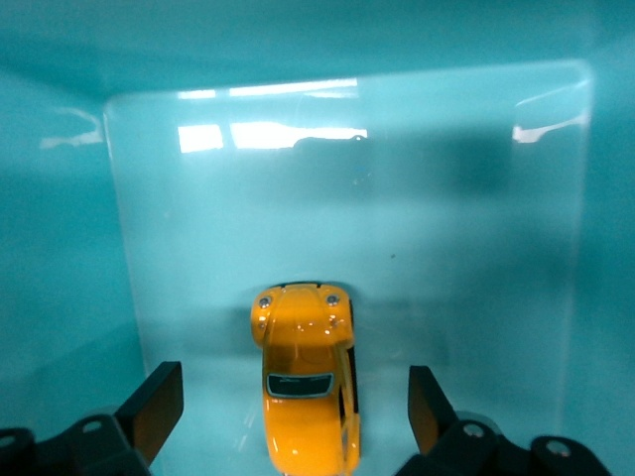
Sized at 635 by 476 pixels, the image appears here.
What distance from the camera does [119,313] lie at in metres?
0.190

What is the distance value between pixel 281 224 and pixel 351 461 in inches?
4.60

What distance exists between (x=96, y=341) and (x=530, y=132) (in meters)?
0.214

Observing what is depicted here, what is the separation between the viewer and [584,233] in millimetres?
167

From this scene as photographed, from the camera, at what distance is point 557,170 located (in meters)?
0.165

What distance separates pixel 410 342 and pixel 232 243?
0.328 feet

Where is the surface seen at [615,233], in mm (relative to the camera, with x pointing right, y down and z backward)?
(120, -4, -155)

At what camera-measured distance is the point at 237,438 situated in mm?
212

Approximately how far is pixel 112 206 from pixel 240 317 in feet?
0.271

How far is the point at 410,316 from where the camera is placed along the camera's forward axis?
18.7cm

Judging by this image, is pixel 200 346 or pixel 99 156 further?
pixel 200 346

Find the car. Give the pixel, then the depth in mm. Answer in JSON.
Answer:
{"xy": [305, 388], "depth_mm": 164}

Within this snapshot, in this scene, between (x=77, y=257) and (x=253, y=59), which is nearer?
(x=253, y=59)

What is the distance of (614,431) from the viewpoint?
0.164 m

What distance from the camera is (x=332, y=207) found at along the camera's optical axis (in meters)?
0.178

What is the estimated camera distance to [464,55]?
0.145 m

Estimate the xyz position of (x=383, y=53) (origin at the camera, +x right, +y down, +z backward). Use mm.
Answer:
(23, -69, -140)
